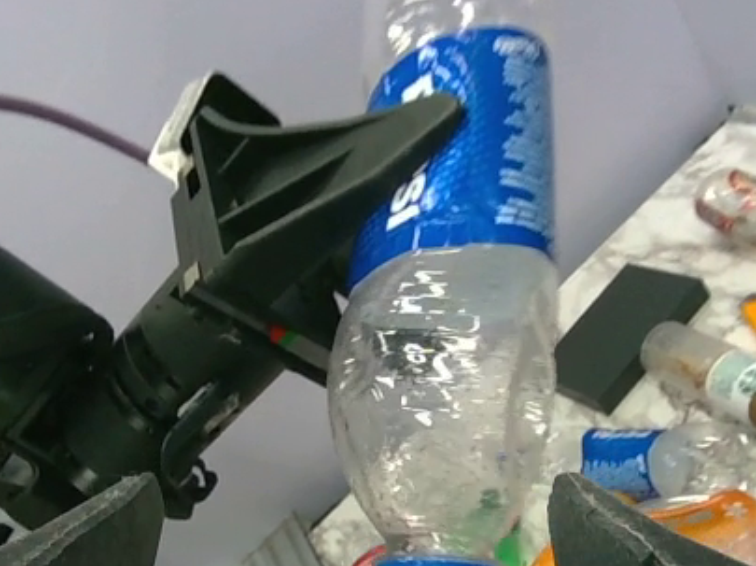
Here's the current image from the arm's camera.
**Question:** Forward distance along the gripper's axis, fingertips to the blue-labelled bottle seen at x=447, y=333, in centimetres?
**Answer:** Around 4 centimetres forward.

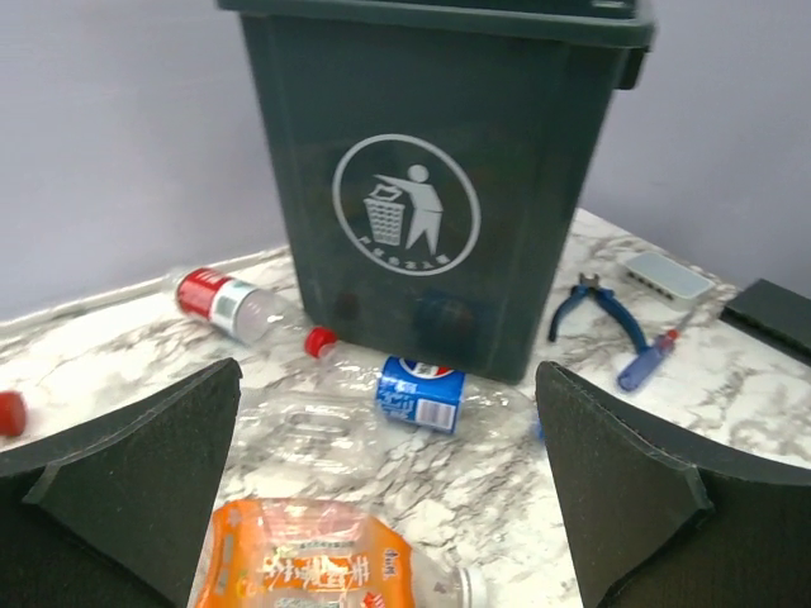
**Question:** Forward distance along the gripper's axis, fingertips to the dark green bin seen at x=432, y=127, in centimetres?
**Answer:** Around 26 centimetres forward.

